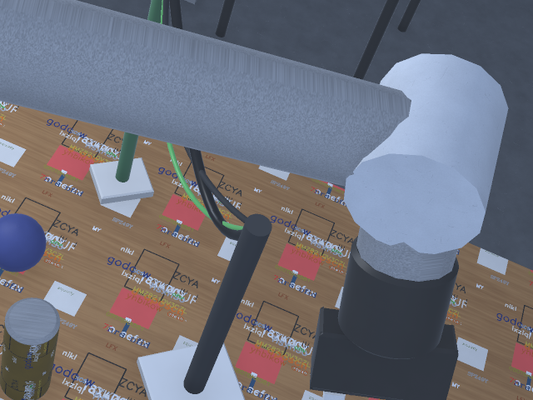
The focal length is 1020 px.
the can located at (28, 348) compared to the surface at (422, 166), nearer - The surface at (422, 166)
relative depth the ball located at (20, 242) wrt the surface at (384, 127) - 57.2 cm
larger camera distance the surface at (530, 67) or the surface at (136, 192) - The surface at (530, 67)
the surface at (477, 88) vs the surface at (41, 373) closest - The surface at (477, 88)
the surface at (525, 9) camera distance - 304.1 cm
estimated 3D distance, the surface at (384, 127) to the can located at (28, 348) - 55.3 cm
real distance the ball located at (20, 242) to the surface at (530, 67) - 207.2 cm
